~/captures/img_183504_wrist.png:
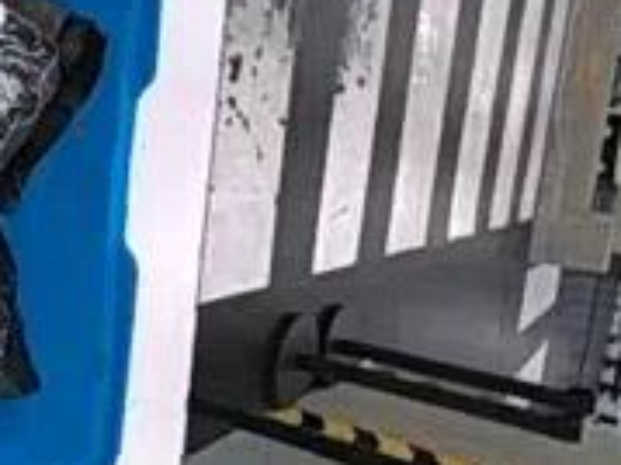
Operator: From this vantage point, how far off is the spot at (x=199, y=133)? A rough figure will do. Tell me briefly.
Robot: Around 0.5 m.
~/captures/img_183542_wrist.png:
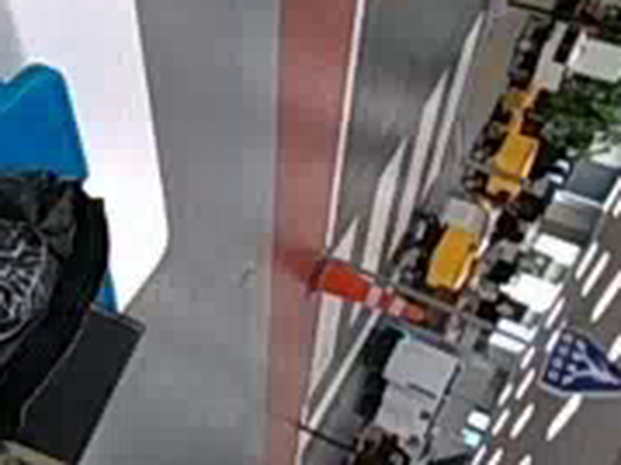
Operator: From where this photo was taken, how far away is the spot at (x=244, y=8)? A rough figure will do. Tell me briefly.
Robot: 2.7 m.
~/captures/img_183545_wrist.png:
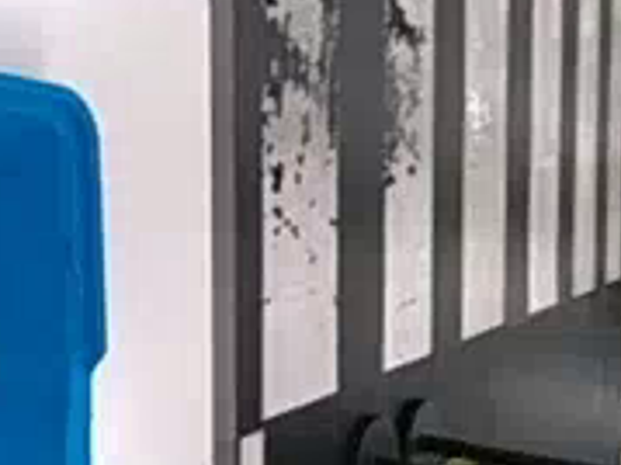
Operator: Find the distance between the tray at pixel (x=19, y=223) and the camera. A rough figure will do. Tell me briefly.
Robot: Close to 0.3 m.
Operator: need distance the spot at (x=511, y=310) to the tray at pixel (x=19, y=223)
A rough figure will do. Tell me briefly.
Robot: Just about 3.7 m.
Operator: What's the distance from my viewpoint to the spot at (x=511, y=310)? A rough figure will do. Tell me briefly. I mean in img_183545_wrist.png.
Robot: The spot at (x=511, y=310) sits about 3.8 m away.
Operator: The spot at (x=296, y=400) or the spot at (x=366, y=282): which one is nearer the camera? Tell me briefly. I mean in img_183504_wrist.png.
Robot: Looks like the spot at (x=296, y=400).
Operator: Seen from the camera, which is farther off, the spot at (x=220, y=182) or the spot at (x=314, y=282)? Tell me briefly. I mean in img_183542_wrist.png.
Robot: The spot at (x=314, y=282) lies farther out.
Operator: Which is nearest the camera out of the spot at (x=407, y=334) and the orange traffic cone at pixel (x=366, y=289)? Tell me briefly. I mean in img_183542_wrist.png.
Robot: I'd say the orange traffic cone at pixel (x=366, y=289).
